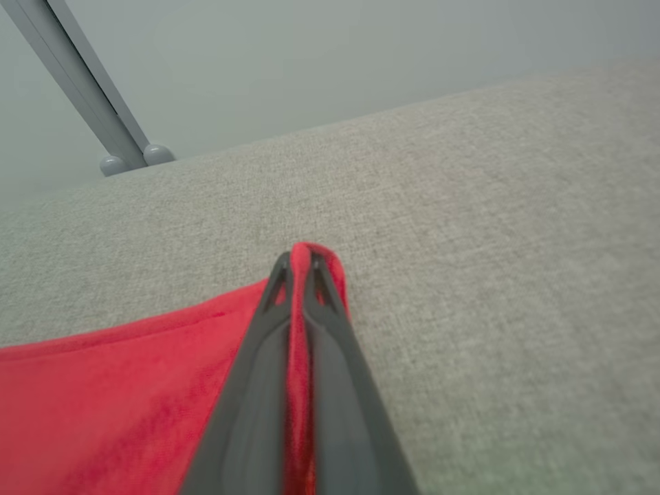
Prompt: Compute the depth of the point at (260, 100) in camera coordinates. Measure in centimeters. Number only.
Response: 44.6

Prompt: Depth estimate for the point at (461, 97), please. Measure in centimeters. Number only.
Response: 20.7

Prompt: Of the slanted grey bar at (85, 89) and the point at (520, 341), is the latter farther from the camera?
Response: No

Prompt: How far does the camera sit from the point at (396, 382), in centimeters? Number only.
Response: 9.1

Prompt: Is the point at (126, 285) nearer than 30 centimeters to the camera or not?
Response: Yes

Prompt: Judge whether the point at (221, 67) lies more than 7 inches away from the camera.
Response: Yes

